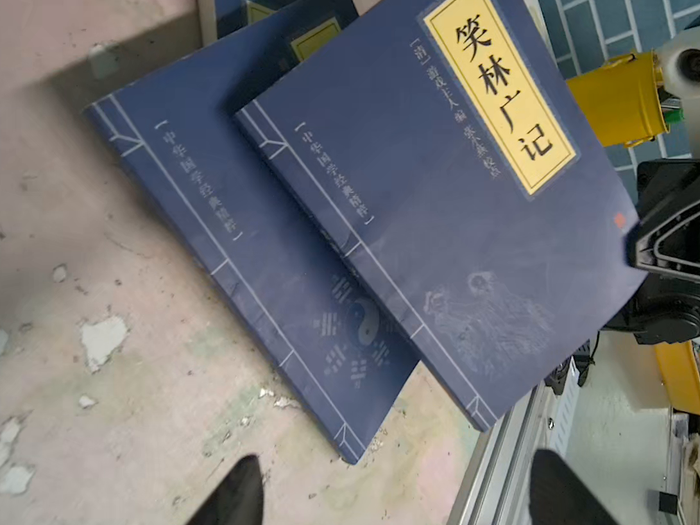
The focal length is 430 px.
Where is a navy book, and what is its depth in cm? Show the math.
Position in the image: (426, 138)
Opposite edges: (358, 19), (599, 327)
Apparent size = sqrt((599 - 358)**2 + (327 - 19)**2) = 391 px
Physical size ~ 18.2 cm
Distance from the camera = focal length * physical size / apparent size = 430 * 18.2 / 391 = 20.0 cm
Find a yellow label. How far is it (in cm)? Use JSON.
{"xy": [465, 23], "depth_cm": 19.1}
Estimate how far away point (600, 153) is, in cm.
21.6
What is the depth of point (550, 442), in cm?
40.9
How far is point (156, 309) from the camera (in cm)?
16.5
